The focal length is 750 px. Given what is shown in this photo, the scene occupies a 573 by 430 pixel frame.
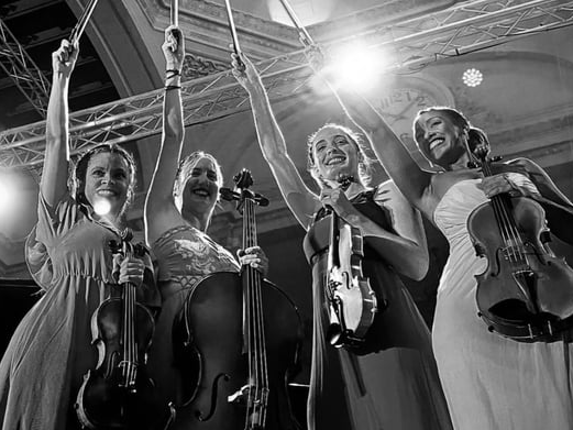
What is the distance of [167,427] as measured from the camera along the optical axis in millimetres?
1944

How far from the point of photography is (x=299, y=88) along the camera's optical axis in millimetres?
4964

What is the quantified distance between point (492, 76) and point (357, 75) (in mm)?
1886

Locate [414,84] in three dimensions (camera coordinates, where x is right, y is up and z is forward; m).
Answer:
(1.04, 1.07, 6.18)

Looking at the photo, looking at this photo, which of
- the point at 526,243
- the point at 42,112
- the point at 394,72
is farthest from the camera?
the point at 42,112

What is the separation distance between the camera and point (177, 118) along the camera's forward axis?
286 cm

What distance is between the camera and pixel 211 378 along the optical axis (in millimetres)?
2043

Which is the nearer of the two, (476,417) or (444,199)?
(476,417)

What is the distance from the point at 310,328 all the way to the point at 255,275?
2798 millimetres

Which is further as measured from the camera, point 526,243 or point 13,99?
point 13,99

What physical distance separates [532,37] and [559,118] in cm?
66

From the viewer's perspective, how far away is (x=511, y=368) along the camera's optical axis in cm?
179

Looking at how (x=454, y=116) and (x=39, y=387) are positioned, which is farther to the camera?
(x=454, y=116)

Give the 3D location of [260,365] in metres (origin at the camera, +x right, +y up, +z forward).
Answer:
(-0.07, -0.41, 2.05)

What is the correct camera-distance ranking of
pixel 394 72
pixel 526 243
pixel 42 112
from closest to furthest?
1. pixel 526 243
2. pixel 394 72
3. pixel 42 112

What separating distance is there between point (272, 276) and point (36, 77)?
93.9 inches

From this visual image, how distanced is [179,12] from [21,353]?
14.5 feet

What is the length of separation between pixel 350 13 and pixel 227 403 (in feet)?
15.3

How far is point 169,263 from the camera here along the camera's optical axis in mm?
2493

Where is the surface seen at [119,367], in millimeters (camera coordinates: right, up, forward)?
(-430, -394, 1934)

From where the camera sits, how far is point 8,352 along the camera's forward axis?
2.13 m

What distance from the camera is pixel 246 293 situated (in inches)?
88.7

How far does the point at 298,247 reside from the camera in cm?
586
